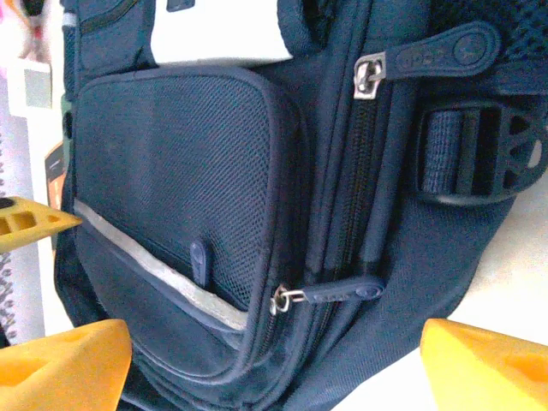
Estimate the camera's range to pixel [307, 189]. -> 13.3 cm
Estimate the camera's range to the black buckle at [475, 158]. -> 10.2 cm
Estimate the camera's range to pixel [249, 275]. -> 14.1 cm
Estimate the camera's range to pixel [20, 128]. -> 69.6 cm
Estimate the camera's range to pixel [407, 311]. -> 12.0 cm
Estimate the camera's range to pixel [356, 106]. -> 11.6 cm
